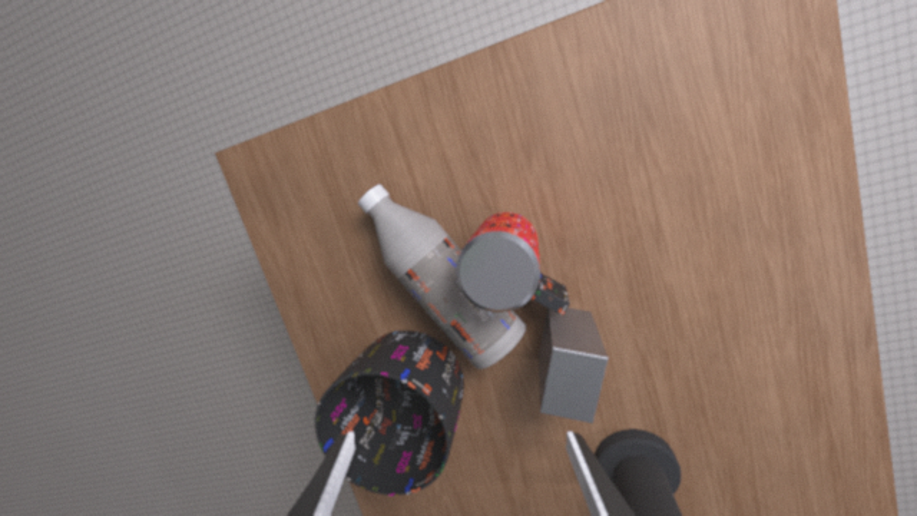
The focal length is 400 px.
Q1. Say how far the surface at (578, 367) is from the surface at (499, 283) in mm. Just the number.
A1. 102

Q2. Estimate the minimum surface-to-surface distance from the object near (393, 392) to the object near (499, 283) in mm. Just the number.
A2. 105

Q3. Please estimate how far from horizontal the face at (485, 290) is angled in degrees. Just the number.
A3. 0

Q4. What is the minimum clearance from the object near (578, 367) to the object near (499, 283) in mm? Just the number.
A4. 48

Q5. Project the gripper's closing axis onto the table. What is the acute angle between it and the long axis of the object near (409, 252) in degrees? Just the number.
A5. 49

